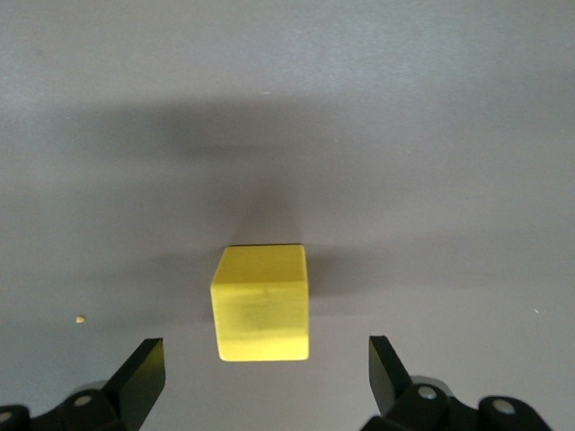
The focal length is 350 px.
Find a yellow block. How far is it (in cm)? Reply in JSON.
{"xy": [260, 294], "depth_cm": 17.3}
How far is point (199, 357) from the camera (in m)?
0.250
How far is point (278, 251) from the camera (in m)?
0.210
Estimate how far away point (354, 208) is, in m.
0.211
